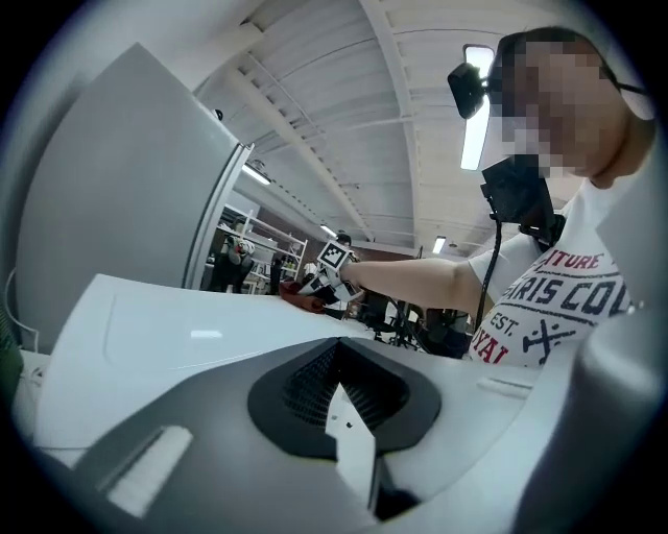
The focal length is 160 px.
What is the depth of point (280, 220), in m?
4.35
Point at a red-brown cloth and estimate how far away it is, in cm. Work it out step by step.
Pixel: (288, 290)
Endpoints: (279, 285), (323, 307)
Span in the image = √((323 - 279)² + (307 - 285)²) = 49 px
True span ≈ 14.2 cm
Depth = focal length × true span / span in the image = 160 × 14.2 / 49 = 46.4 cm
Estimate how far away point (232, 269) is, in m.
1.71
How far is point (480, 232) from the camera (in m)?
2.81
